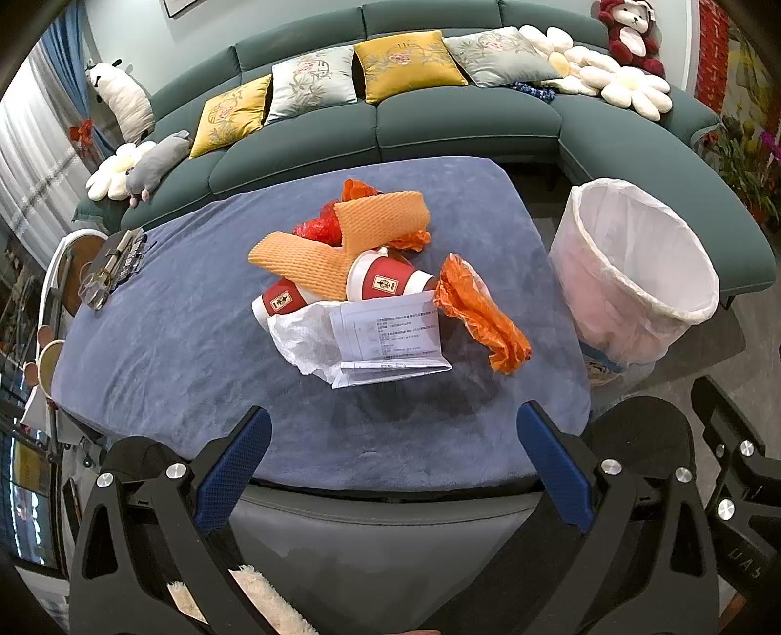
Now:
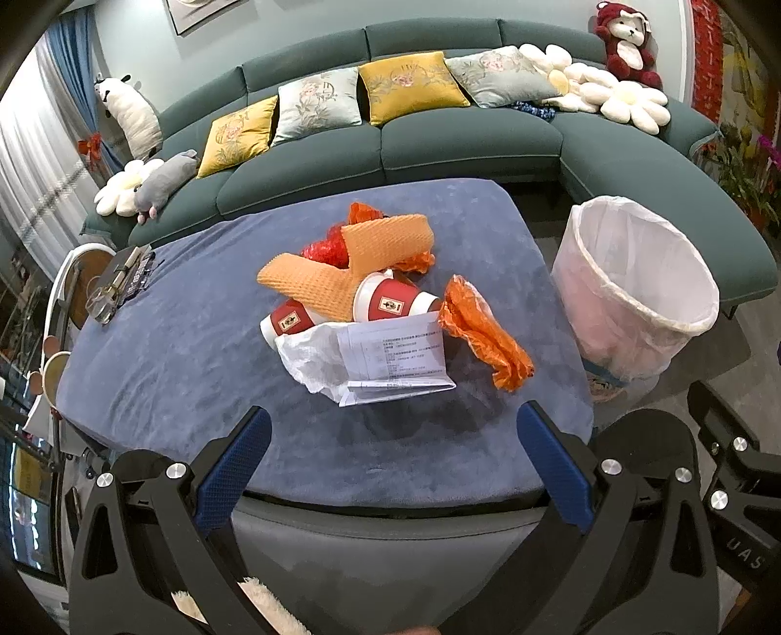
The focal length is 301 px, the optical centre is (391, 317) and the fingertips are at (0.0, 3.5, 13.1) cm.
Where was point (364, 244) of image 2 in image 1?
[358, 222]
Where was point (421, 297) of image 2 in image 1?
[417, 275]
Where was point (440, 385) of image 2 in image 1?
[435, 367]
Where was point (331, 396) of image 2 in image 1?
[324, 377]
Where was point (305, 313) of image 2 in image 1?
[298, 292]
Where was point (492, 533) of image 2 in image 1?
[486, 519]
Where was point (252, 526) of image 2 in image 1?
[246, 512]
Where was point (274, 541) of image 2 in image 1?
[268, 527]
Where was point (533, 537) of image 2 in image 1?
[528, 525]
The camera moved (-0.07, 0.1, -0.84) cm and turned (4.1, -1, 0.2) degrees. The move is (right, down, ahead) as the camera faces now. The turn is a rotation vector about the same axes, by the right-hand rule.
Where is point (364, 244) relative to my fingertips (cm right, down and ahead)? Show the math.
In image 1: (358, 222)
Lens distortion: small
With the camera's turn undone = (358, 222) rotated by (-4.1, 1, -0.2) degrees = (364, 245)
Parallax in y = 245 - 244 = 1 px, too small to triangulate
Depth by eye ≈ 33.9 cm
Right of the camera = (x - centre x) × depth / focal length = (364 - 391) × 33.9 / 301 = -3.0 cm
Down from the camera = (y - centre y) × depth / focal length = (244 - 317) × 33.9 / 301 = -8.2 cm
Offset = (right, down, depth) - fingertips = (-3.0, -8.2, 33.9) - (0.0, 3.5, 13.1) = (-3.0, -11.7, 20.8) cm
Between the fingers? no
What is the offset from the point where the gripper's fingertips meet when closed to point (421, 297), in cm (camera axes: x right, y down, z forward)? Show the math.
In image 1: (417, 275)
Lens distortion: small
With the camera's turn undone = (417, 275) rotated by (-4.1, 1, -0.2) degrees = (422, 297)
Parallax in x = 422 - 421 = 1 px, too small to triangulate
Depth by eye ≈ 32.6 cm
Right of the camera = (x - centre x) × depth / focal length = (421 - 391) × 32.6 / 301 = 3.2 cm
Down from the camera = (y - centre y) × depth / focal length = (297 - 317) × 32.6 / 301 = -2.2 cm
Offset = (right, down, depth) - fingertips = (3.2, -2.2, 32.6) - (0.0, 3.5, 13.1) = (3.2, -5.7, 19.5) cm
Between the fingers? no
